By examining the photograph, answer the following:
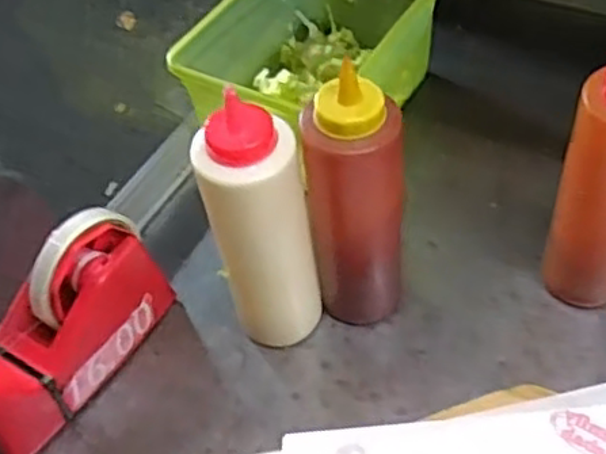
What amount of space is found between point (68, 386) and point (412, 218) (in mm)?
279

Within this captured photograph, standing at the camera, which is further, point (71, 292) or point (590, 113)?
point (71, 292)

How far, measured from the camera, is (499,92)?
28.79 inches

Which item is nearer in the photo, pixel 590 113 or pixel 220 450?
pixel 590 113

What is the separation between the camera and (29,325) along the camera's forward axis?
543mm

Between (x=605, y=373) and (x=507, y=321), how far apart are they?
7.3 centimetres

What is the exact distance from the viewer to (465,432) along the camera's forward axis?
50.3cm

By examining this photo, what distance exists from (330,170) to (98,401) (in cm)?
23.9

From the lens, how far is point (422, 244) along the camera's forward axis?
61.4 centimetres

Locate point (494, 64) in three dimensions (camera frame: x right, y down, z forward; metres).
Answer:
(0.179, -0.152, 0.755)

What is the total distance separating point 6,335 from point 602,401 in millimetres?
387

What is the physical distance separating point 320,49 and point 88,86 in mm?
1791

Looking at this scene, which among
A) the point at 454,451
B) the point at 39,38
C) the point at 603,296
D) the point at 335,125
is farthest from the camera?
the point at 39,38

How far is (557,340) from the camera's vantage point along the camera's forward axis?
55.1cm

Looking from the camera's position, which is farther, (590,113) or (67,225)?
(67,225)

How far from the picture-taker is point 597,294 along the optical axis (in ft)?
1.845

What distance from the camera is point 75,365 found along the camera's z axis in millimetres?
537

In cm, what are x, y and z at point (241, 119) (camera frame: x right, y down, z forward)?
(-3.3, -5.8, 44.5)

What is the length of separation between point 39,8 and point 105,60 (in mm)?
224

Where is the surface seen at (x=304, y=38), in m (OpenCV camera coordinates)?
(0.002, -0.180, 0.778)

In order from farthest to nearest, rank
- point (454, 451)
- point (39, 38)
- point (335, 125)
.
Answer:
point (39, 38) > point (454, 451) > point (335, 125)

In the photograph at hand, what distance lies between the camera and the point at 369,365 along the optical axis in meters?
0.561

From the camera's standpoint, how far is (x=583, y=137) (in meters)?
0.472
